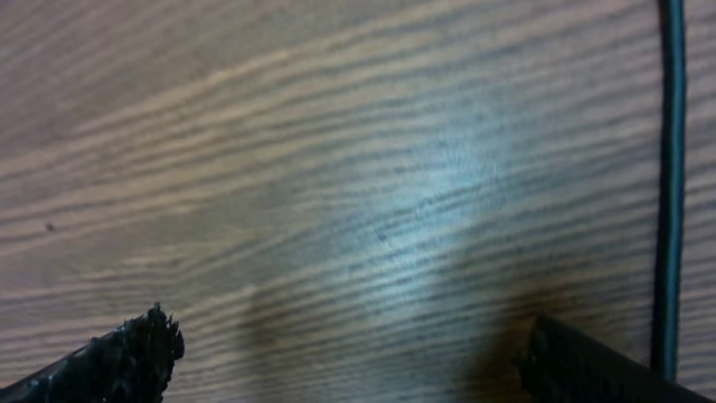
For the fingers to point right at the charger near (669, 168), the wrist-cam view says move up.
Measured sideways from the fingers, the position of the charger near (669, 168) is 0.088m to the right.
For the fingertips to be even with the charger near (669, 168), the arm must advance 0.023m.
